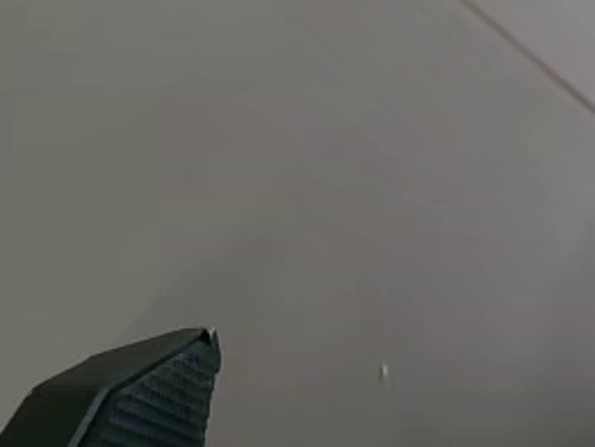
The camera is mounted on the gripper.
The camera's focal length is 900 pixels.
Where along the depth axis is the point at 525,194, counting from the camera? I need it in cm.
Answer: 16.5
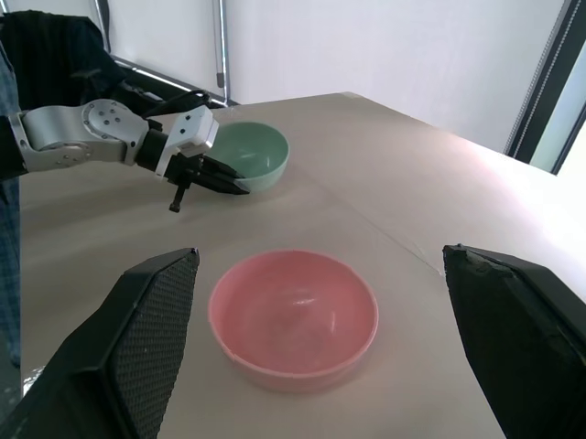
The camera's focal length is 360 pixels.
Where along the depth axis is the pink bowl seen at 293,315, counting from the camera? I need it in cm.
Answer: 32.8
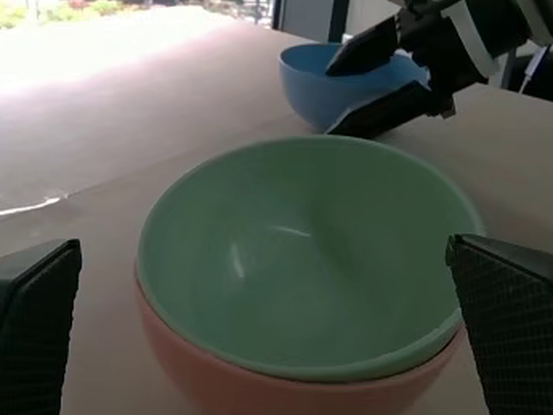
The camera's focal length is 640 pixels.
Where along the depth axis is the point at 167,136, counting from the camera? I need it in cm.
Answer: 47.7
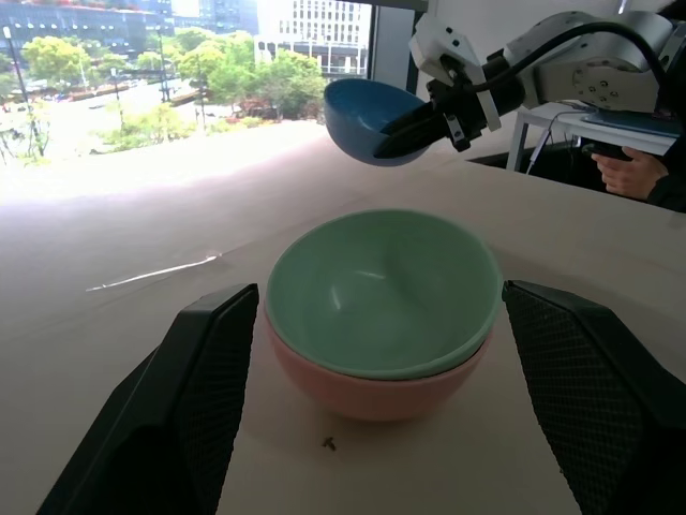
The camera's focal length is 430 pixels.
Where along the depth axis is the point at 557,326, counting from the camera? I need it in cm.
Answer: 7.9
